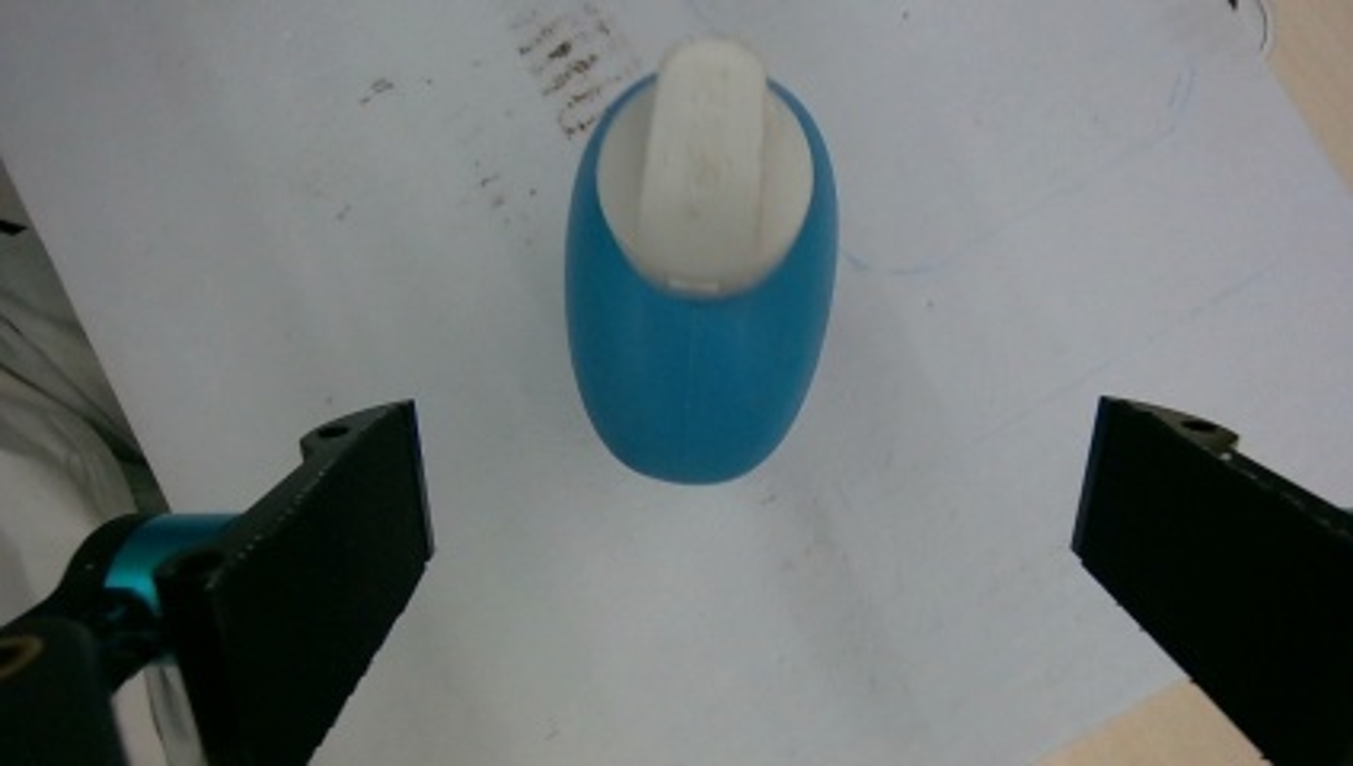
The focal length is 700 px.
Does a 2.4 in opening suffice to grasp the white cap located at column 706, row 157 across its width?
yes

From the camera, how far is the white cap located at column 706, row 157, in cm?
Roughly 9.4 cm from the viewpoint.

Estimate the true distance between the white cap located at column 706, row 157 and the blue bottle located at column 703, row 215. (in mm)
It's about 8 mm.

